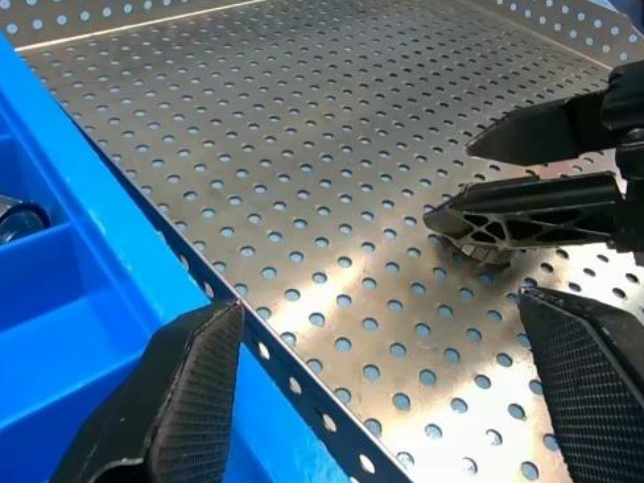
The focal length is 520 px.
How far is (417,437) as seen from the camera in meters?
0.202

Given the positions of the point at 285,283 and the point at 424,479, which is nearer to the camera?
the point at 424,479

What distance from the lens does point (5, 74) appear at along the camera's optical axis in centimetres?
18.6

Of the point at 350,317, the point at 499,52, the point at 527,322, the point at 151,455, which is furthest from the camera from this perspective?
the point at 499,52

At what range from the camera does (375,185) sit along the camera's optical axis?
1.012ft

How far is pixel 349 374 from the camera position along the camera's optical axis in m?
0.220

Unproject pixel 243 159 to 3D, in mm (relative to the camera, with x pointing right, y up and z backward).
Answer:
(-48, 49, -314)

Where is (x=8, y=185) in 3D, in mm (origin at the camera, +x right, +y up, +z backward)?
(-124, 22, -205)

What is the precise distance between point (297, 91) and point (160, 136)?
10.8cm

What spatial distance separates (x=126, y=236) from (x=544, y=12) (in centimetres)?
48.7

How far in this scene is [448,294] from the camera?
256 millimetres

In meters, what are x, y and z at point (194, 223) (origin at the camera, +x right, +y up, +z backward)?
(-0.067, 0.009, -0.273)

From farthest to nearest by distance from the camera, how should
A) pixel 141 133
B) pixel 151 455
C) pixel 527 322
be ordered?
pixel 141 133, pixel 527 322, pixel 151 455

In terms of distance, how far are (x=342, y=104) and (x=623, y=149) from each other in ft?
0.746

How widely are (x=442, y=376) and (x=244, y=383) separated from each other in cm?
13.1

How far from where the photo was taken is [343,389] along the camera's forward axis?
216 millimetres

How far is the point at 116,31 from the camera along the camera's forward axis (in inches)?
15.91

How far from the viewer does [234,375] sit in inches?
3.89

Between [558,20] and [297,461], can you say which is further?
[558,20]

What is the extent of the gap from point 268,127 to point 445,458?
0.228m

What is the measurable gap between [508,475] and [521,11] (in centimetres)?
45.8

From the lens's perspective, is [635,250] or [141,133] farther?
[141,133]

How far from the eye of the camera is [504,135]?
261 mm
